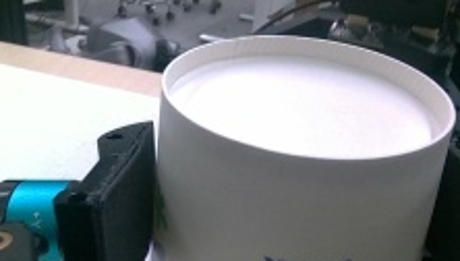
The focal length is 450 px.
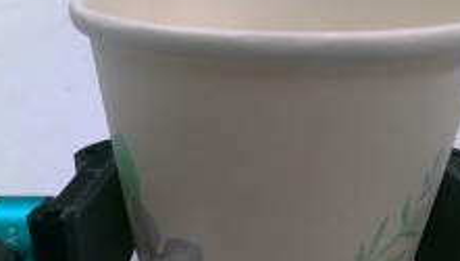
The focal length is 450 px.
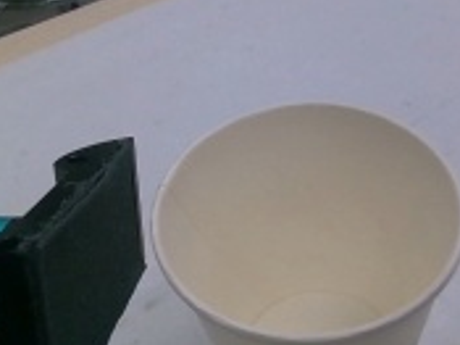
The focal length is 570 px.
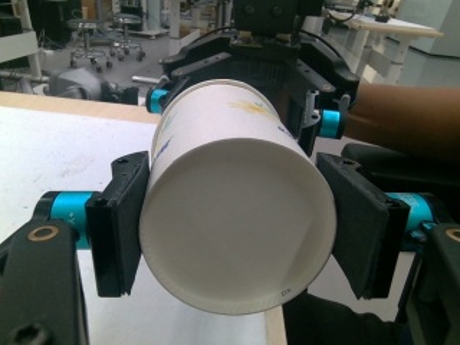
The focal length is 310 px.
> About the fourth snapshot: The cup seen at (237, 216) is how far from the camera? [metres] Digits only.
0.084
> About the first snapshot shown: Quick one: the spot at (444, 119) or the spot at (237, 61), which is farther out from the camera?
spot at (237, 61)
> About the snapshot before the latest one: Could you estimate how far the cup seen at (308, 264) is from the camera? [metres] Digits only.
0.186
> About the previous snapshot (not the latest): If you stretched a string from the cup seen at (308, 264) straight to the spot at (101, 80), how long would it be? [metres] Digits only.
0.190
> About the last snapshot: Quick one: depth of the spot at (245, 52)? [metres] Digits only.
0.217
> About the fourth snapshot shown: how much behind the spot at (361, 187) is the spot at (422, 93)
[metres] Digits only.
0.237
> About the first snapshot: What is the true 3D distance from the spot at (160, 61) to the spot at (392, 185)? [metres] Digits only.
1.940
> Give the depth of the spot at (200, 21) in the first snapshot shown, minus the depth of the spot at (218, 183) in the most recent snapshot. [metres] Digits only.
3.104
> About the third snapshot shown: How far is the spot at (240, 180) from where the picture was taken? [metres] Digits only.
0.159
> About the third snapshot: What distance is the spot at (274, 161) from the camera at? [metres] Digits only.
0.160
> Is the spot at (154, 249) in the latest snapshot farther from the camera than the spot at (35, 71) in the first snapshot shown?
nope
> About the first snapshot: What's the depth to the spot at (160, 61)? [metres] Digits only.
1.961
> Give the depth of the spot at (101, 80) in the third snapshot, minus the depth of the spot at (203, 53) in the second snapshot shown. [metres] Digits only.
0.278
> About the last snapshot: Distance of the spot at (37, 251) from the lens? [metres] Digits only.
0.059
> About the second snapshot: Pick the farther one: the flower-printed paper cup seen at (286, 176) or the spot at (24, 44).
spot at (24, 44)
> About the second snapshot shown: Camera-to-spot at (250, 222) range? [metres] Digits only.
0.058
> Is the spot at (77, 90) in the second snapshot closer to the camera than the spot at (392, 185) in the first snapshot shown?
nope
